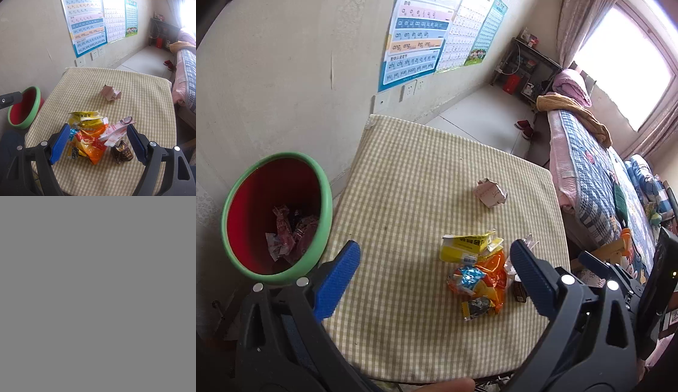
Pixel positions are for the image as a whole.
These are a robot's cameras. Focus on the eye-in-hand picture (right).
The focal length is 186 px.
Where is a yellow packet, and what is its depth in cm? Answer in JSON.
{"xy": [466, 249], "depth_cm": 26.3}
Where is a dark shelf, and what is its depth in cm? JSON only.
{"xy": [524, 69], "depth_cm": 183.6}
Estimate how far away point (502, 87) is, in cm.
207.0
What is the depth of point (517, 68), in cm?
170.7
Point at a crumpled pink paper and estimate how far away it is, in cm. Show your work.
Pixel: (491, 192)
Edges: (478, 182), (501, 204)
Apparent span = sqrt((501 - 478)^2 + (204 - 182)^2) = 32 px
Real span: about 6.5 cm
Depth = focal length * real span / apparent span = 186 * 6.5 / 32 = 37.8 cm
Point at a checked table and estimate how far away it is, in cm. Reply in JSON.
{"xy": [407, 187], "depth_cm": 34.6}
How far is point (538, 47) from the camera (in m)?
1.626
